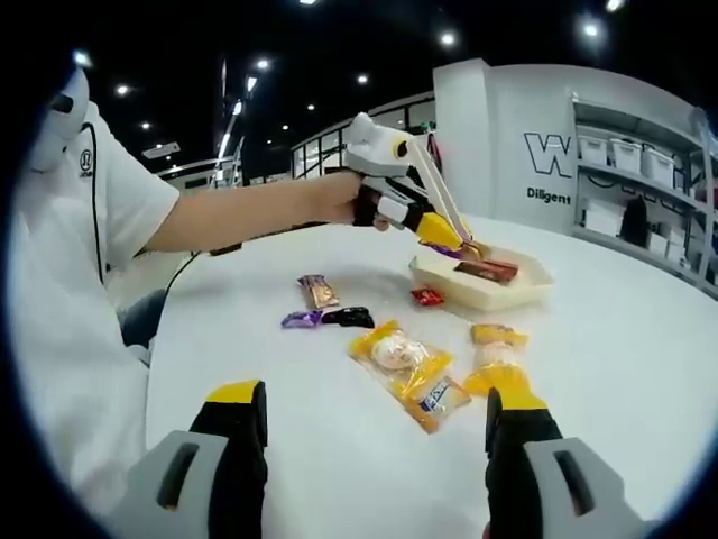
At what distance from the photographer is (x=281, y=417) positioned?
128 mm

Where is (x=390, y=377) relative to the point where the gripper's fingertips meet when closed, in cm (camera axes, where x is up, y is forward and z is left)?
(-1.7, 3.3, -0.3)

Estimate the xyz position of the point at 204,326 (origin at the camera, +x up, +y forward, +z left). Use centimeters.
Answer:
(-5.6, 22.3, 19.4)

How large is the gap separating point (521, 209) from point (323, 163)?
3.865 meters

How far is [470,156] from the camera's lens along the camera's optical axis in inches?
87.75

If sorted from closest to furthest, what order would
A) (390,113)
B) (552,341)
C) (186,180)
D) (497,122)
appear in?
(552,341) → (497,122) → (390,113) → (186,180)

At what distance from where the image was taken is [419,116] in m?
2.798

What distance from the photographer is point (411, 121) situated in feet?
9.626

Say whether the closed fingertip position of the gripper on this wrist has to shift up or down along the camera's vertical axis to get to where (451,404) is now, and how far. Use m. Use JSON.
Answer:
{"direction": "down", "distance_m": 0.026}

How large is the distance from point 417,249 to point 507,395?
41.2cm

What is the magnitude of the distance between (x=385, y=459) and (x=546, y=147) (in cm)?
289.7

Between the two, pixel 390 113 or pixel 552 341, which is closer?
pixel 552 341

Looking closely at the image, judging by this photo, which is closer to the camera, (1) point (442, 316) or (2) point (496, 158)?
(1) point (442, 316)

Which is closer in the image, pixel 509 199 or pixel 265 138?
pixel 509 199

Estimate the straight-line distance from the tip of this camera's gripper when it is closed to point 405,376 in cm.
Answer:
3.5

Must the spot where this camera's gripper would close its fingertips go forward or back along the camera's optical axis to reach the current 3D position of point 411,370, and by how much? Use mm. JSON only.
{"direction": "forward", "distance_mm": 32}

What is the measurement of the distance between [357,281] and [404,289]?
69 millimetres

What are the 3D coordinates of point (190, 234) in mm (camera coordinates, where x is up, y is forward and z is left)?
(59, 246, 243)

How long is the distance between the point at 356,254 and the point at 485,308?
0.927ft

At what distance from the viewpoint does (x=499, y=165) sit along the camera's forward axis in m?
2.162

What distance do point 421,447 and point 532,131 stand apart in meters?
2.938

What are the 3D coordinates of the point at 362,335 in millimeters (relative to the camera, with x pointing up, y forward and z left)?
(-52, 211, 7)

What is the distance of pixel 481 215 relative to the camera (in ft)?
7.779

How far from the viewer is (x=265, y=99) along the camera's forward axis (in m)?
2.870

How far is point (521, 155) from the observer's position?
6.418ft

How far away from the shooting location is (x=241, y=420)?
66mm

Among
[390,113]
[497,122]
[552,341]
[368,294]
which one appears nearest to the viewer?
[552,341]
